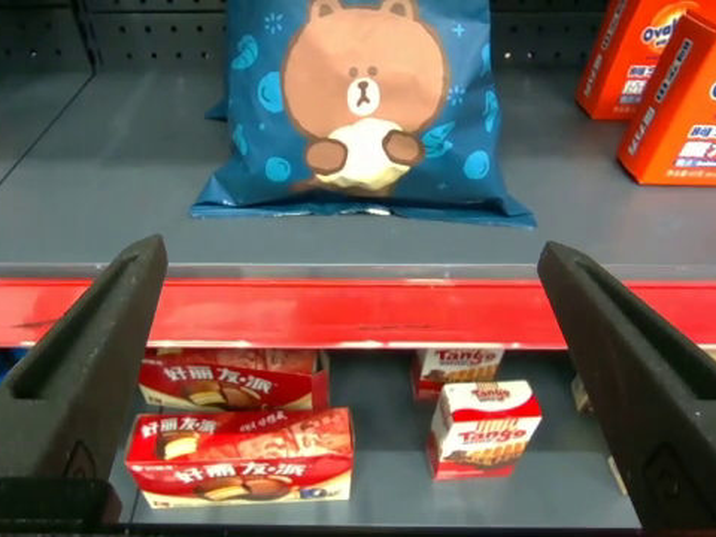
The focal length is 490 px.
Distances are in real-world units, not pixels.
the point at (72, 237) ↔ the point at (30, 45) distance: 29.3 centimeters.
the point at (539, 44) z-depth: 48.6 centimeters.
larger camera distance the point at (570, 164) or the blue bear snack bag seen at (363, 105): The point at (570, 164).
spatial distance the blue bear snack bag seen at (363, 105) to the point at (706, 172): 24.6 centimeters.
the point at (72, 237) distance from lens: 28.7 centimeters.
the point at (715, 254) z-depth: 30.2 centimeters.
